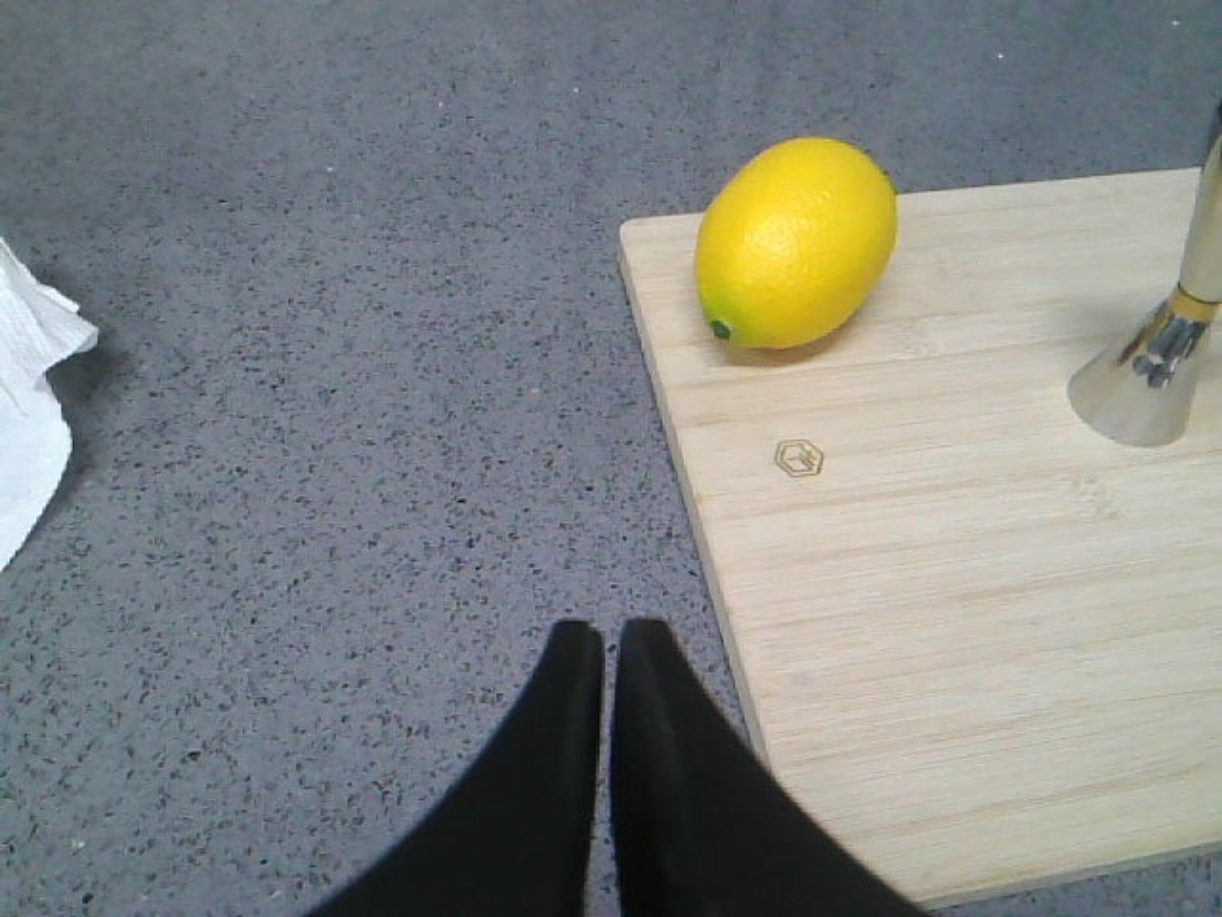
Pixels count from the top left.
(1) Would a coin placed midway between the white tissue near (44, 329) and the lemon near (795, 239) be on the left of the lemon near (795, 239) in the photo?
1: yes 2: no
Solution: 1
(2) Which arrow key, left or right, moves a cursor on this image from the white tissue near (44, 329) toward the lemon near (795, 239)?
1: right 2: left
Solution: 1
